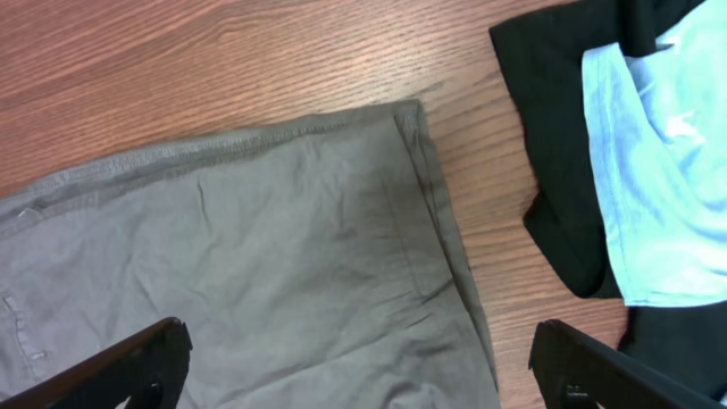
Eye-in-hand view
From the lens, the spot at column 292, row 201 is about 0.312 meters away.
The distance from the spot at column 456, row 299 to the spot at column 667, row 93 is 0.206 meters.
Of the spot at column 667, row 93 and the spot at column 202, row 308, the more remote from the camera is the spot at column 202, row 308.
Along the camera's viewing axis, the spot at column 164, row 239 is 0.330 meters out.
